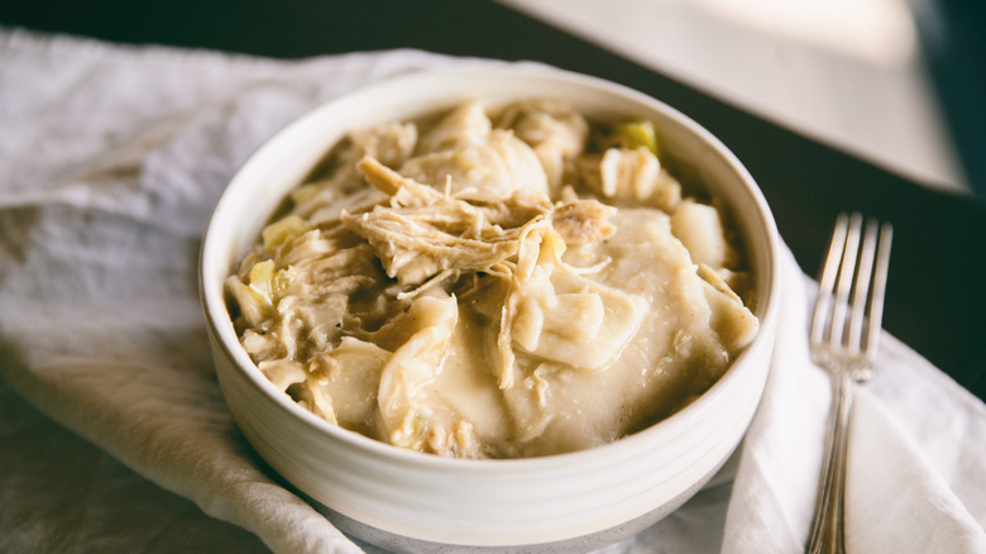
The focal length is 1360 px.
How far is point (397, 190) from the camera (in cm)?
39.2
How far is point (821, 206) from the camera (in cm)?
49.6
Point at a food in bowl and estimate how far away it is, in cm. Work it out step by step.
Pixel: (494, 285)
Edges: (225, 289), (748, 277)
Size in the image = √((748 − 225)² + (289 − 277)²) = 523 px
Physical size ≈ 14.3 cm
Depth = focal length × physical size ÷ size in the image = 1360 × 14.3 ÷ 523 = 37.2 cm
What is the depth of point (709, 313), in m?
0.364
